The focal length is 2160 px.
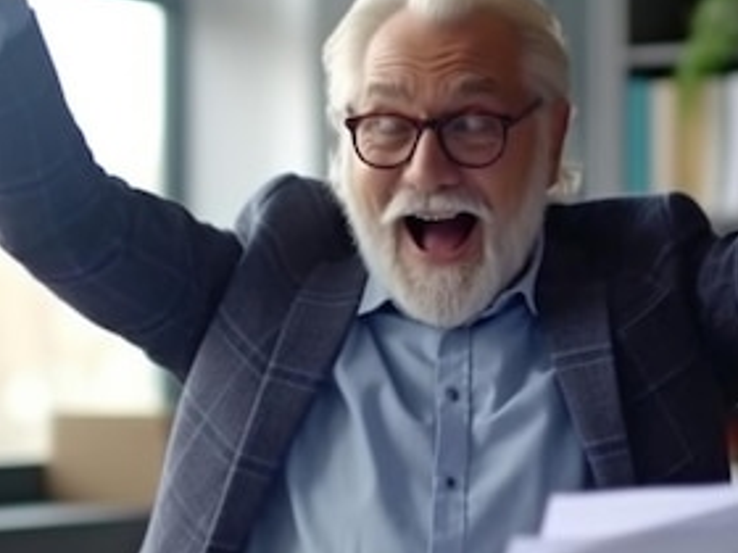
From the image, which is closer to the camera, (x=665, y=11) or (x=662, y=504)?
(x=662, y=504)

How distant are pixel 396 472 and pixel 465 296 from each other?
178 millimetres

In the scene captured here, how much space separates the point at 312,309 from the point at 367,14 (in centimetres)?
30

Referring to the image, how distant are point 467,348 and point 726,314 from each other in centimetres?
24

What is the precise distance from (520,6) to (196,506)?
570 mm

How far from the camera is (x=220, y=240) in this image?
6.84 ft

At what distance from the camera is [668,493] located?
44.1 inches

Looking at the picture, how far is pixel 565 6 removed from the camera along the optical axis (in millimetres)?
4376

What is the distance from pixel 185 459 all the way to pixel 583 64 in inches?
99.6

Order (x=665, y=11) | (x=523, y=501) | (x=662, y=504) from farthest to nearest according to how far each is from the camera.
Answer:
(x=665, y=11) → (x=523, y=501) → (x=662, y=504)

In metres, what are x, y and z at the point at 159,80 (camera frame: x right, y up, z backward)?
(-0.45, 0.42, -4.63)

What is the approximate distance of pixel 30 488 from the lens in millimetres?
4292

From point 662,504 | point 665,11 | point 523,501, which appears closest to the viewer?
point 662,504

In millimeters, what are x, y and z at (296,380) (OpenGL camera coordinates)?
(-66, -94, -1959)

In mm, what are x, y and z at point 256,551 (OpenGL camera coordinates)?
(-101, -250, -1958)

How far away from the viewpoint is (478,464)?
6.34 feet

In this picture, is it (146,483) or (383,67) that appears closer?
(383,67)

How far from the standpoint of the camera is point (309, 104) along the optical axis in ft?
14.8

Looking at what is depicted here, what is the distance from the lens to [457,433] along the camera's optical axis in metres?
1.95

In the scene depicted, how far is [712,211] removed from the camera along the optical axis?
12.7 ft

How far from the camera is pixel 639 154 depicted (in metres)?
3.94

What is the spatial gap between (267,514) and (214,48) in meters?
2.77
